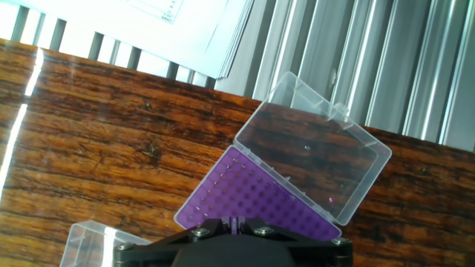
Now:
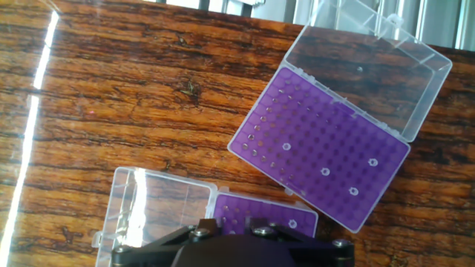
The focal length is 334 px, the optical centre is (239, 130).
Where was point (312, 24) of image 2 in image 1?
[269, 100]
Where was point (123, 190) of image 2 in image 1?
[79, 242]
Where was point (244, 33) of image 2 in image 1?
[206, 103]
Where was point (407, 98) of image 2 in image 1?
[350, 176]
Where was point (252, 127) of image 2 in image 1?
[199, 200]
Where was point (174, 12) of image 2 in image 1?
[143, 79]
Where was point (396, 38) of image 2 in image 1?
[346, 120]
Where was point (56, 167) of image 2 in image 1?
[19, 214]
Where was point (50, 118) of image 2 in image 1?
[19, 167]
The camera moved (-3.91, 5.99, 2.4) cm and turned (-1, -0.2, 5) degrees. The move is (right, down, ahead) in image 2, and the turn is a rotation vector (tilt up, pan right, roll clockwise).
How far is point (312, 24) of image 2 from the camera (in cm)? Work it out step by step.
Match in image 1: (269, 100)
Lens distortion: small
With the camera's turn undone = (269, 100) rotated by (1, 0.2, -5) degrees = (267, 92)
Shift in y = 92 - 24 = 68 px
Pixels from centre = 92 - 130 = -38 px
Depth = (focal length * move down - pixels from centre * move ahead) / shift = (334 * 5.99 - (-38) * 2.4) / 68 = (2000.66 - (-91.2)) / 68 = 2091.86 / 68 = 30.8 cm
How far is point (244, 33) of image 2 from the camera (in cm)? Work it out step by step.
Match in image 1: (206, 103)
Lens distortion: small
With the camera's turn undone = (206, 103) rotated by (1, 0.2, -5) degrees = (205, 100)
Shift in y = 100 - 33 = 67 px
Pixels from centre = 100 - 130 = -30 px
Depth = (focal length * move down - pixels from centre * move ahead) / shift = (334 * 5.99 - (-30) * 2.4) / 67 = (2000.66 - (-72)) / 67 = 2072.66 / 67 = 30.9 cm
